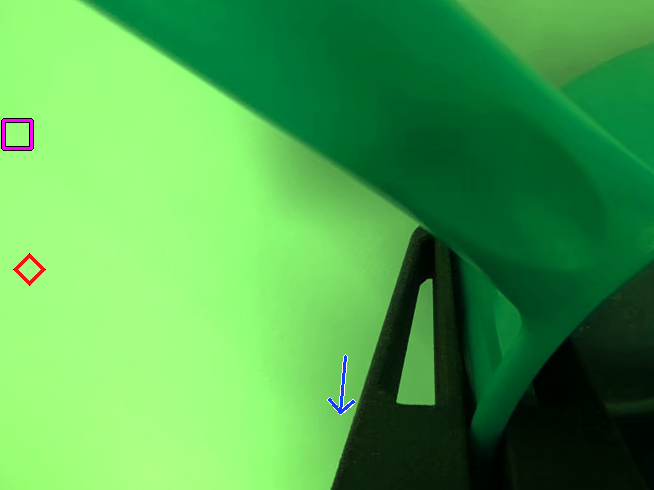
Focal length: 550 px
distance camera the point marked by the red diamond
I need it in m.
0.183 m, roughly.
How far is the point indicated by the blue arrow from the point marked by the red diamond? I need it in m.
roughly 0.107 m
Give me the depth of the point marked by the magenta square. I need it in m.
That's 0.166 m.
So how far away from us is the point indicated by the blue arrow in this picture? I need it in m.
Close to 0.185 m.
